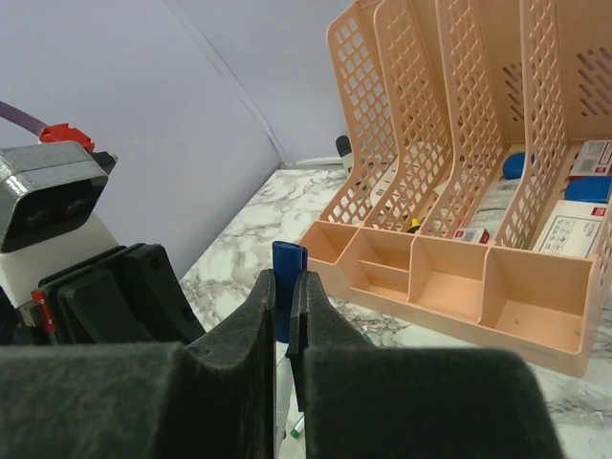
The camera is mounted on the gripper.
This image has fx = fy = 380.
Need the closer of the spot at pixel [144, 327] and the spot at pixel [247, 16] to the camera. the spot at pixel [144, 327]
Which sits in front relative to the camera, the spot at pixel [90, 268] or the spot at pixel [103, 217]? the spot at pixel [90, 268]
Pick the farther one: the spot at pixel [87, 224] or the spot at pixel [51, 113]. the spot at pixel [51, 113]
